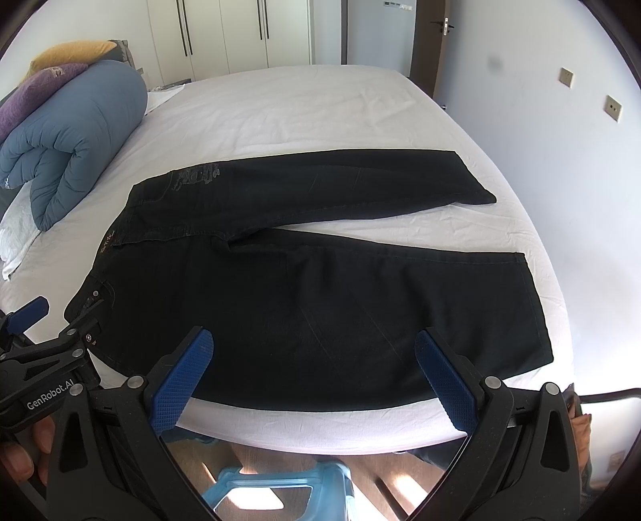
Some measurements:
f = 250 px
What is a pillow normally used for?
It is used to support the head while resting or sleeping.
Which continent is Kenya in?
Kenya is in Africa.
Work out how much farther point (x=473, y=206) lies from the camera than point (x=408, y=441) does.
21.7 centimetres
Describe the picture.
Robot grippers with blue pads reach toward a pair of black pants spread out on a bed with a white sheet, with rolled bedding at one side.
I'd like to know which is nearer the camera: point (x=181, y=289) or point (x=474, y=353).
point (x=474, y=353)
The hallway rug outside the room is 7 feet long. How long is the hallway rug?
The hallway rug is 7 feet long.
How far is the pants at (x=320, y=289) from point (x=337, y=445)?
20.9 centimetres
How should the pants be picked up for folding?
Grip the edges and lift gently.
